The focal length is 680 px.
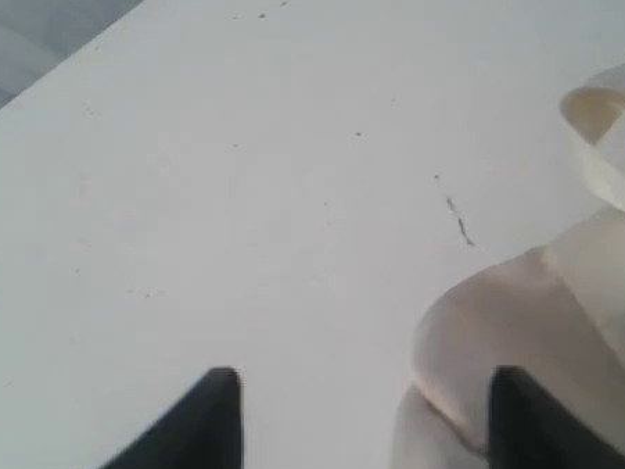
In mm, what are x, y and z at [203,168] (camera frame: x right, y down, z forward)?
(-65, -40, 415)

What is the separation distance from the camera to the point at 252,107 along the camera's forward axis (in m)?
0.41

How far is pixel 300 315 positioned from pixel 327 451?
69 mm

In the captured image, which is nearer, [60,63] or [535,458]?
[535,458]

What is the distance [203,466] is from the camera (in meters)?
0.10

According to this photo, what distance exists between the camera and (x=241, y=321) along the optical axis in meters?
0.37

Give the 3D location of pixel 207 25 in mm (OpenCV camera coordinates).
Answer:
(-67, -133, 443)

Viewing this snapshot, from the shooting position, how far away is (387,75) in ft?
1.19

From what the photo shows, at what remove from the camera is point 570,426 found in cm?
9.3

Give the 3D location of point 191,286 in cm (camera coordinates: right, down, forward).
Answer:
(-6.9, 3.0, 39.6)

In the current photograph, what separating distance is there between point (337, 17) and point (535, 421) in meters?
0.33

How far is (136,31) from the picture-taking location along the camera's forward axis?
1.574ft

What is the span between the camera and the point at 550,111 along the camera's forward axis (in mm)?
312

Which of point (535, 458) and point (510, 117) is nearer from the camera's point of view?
point (535, 458)

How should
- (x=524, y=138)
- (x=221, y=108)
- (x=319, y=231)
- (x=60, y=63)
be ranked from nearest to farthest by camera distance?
1. (x=524, y=138)
2. (x=319, y=231)
3. (x=221, y=108)
4. (x=60, y=63)

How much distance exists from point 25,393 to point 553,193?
0.34 meters

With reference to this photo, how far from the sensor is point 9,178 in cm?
51.3

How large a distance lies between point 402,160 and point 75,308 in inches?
9.17

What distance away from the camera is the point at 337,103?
1.230ft

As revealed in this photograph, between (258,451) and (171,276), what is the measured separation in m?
0.12

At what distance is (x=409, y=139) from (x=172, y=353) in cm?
17.8

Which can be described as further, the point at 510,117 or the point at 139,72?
the point at 139,72

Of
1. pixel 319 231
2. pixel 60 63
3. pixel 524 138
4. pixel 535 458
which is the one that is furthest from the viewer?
pixel 60 63
